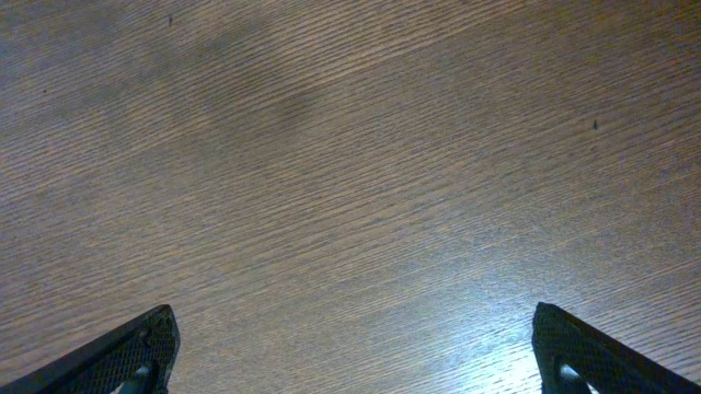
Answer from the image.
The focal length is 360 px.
Guess how far the spot at pixel [209, 299] is from the lens. Use a full sentence. Answer: The spot at pixel [209, 299] has a depth from the camera of 21.5 centimetres.
Find the depth of the spot at pixel [31, 55]. Use a full sentence. Answer: The range from the camera to the spot at pixel [31, 55] is 21.3 centimetres.
depth from camera for the spot at pixel [340, 131]
Use a full sentence. Answer: The camera depth at the spot at pixel [340, 131] is 21.2 centimetres.
how far away is the spot at pixel [585, 22] from the camera in this shot
Use a full sentence. Answer: In this image, the depth of the spot at pixel [585, 22] is roughly 20.9 centimetres.
dist the spot at pixel [209, 299] to the spot at pixel [634, 201]? Use a full sentence. Answer: The direct distance between the spot at pixel [209, 299] and the spot at pixel [634, 201] works out to 26.2 centimetres.
